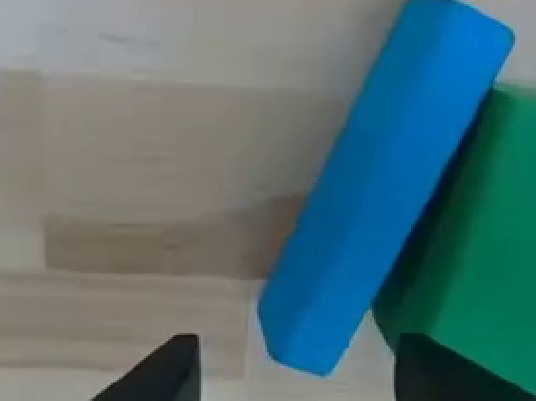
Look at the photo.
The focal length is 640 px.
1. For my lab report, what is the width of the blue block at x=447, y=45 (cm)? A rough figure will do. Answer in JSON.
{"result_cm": 2}
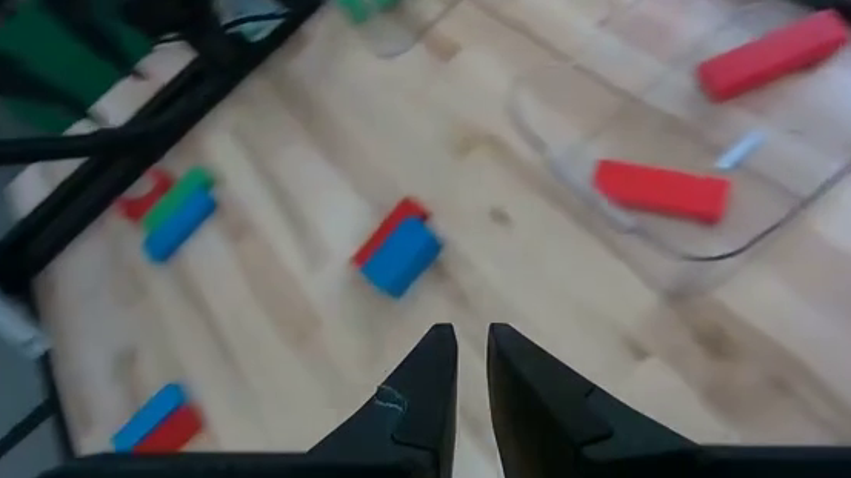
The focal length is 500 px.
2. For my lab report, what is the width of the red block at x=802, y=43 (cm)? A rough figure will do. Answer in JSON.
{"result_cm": 3}
